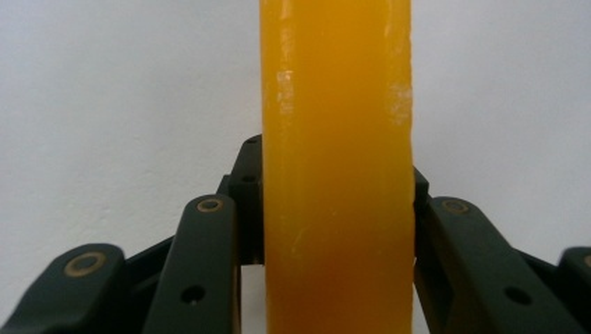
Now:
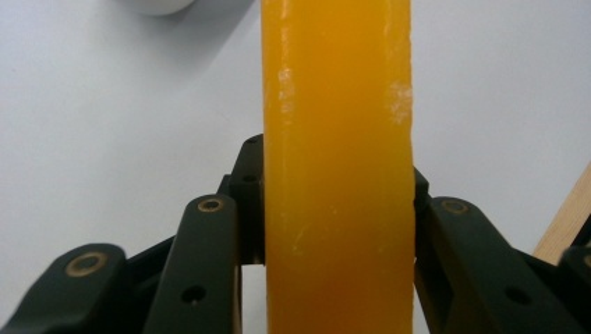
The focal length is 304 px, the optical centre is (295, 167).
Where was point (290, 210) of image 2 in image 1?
moved
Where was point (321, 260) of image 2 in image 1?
moved
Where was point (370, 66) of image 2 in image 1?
moved
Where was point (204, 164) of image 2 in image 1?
[105, 66]
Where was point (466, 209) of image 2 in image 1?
on the gripper
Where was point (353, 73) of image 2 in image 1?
moved
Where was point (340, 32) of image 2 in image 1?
moved
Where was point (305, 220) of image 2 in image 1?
moved
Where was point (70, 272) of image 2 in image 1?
on the gripper
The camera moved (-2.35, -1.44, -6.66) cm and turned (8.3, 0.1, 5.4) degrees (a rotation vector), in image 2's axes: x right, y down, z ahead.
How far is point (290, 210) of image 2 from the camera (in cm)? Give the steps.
In image 1: it moved, so can't triangulate
Depth ≈ 7.0 cm
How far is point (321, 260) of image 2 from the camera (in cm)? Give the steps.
In image 1: it moved, so can't triangulate
Depth ≈ 7.1 cm
